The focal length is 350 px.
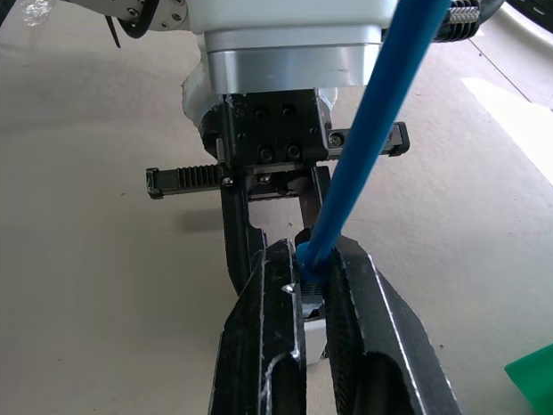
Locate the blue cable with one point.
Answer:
[370,128]

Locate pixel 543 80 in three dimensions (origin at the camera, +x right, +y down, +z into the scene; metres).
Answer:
(0.204, -0.097, 0.267)

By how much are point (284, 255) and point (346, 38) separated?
6.2 cm

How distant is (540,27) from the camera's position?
1.030 feet

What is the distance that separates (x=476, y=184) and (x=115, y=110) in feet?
0.729

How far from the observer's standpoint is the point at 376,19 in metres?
0.092

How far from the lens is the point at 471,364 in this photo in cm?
14.0

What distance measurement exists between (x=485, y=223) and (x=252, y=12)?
16.3 cm

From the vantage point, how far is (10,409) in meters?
0.122

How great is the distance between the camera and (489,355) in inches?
5.60

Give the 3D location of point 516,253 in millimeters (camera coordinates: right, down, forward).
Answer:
(120, 23, 175)

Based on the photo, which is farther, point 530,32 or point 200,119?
point 530,32

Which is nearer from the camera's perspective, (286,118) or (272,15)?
(272,15)

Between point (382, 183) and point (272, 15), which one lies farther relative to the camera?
point (382, 183)

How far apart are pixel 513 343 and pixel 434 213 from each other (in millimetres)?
69

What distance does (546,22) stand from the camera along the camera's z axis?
0.320 metres

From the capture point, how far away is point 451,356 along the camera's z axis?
0.465 feet

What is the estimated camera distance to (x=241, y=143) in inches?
4.43
